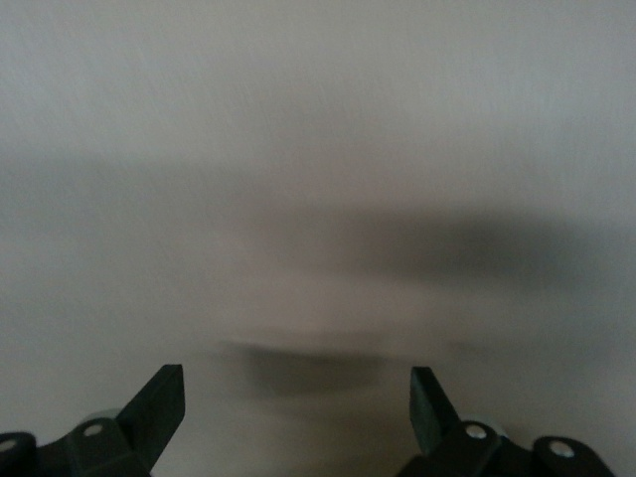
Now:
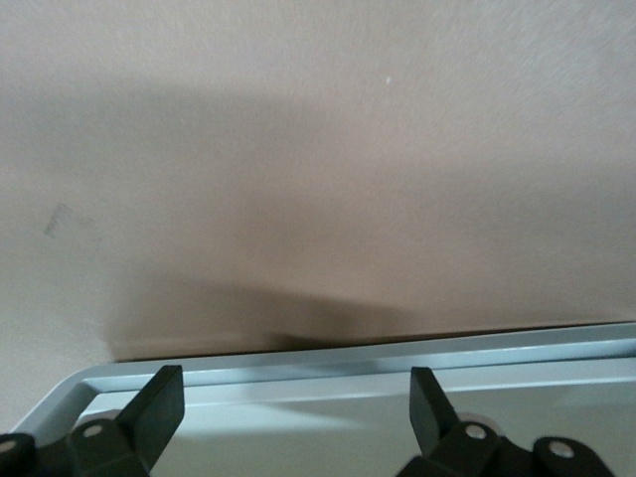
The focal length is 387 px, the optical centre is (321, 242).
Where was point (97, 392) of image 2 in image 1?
out of view
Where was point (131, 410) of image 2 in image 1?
on the gripper
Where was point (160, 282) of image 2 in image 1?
out of view
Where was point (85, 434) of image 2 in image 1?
on the gripper
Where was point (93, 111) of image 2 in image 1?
out of view
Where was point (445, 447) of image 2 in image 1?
on the gripper
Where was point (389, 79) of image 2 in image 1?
hidden
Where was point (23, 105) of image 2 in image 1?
out of view
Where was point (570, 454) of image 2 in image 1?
on the gripper
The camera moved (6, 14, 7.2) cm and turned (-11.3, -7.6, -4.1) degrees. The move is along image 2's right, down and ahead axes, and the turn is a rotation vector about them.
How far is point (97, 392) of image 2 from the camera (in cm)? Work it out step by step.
In image 1: out of view, so can't triangulate
Estimated depth ≈ 19.0 cm
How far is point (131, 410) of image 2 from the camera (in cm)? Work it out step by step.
In image 1: it moves with the camera, so can't triangulate
Estimated depth ≈ 11.6 cm
